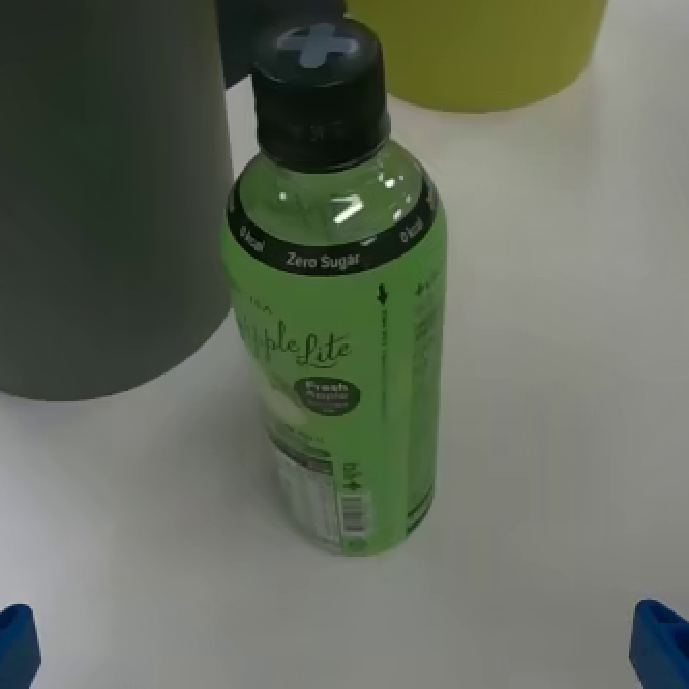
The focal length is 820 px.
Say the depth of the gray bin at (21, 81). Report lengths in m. 0.25
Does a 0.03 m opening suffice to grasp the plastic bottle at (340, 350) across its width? No
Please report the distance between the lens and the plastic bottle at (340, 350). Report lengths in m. 0.22
